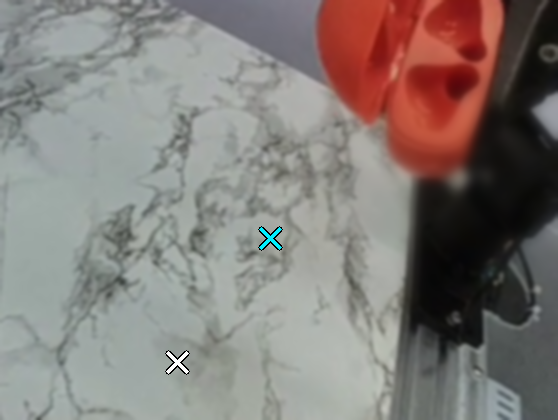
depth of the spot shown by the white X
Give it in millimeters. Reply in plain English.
Looks like 358 mm.
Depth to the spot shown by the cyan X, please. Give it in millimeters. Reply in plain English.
About 466 mm.
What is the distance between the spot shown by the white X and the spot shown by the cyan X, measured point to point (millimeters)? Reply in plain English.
About 137 mm, straight-line.
